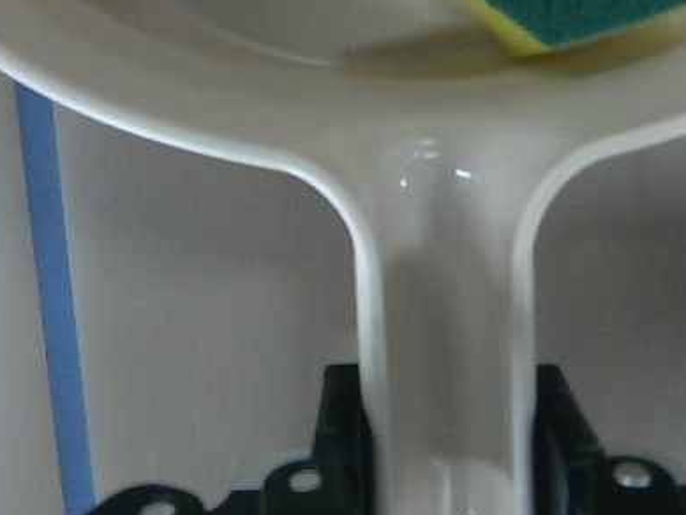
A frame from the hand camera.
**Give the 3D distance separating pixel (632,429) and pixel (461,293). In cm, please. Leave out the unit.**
12.3

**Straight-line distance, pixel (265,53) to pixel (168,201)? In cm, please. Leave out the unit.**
6.4

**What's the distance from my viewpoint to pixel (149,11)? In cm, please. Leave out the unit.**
18.4

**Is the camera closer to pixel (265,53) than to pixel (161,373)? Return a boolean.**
true

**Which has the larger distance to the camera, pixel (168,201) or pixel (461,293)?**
pixel (168,201)

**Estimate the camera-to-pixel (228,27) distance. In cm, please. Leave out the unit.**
18.7

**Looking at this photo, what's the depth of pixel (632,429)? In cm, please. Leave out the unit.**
24.3

